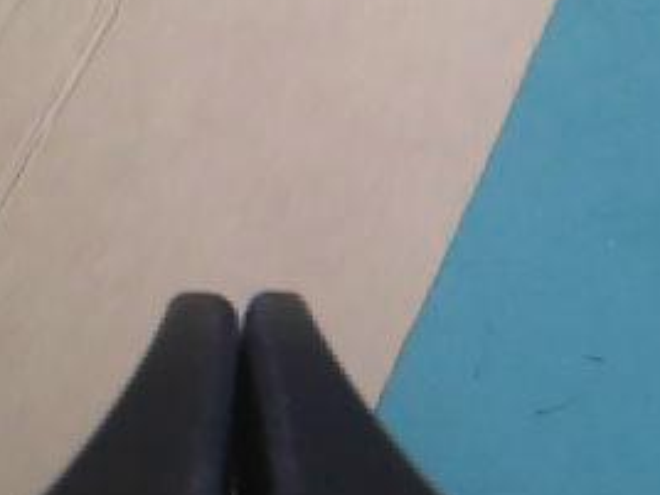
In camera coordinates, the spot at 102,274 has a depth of 28.2 cm.
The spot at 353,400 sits 10.0 cm from the camera.
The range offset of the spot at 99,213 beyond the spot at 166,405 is 18.8 cm.
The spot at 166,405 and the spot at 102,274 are 19.0 cm apart.
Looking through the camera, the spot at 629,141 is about 30.9 cm away.
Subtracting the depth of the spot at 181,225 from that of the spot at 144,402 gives -19.0 cm.
